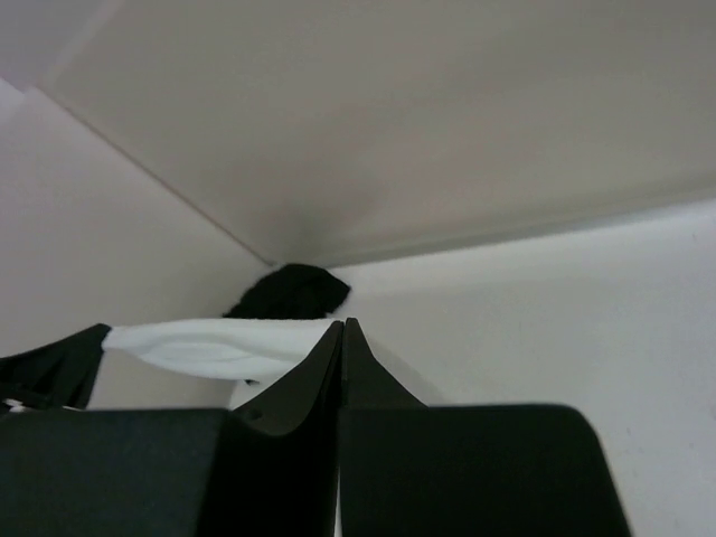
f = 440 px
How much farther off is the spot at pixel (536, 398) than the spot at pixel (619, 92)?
7.1 cm
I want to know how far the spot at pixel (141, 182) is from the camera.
84.6 cm
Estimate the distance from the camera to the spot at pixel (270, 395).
8.5 cm
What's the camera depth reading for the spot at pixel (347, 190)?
71.4 cm
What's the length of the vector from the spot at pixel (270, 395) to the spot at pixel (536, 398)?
50.7 cm
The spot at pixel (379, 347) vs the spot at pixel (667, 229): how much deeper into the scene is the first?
16.6 cm
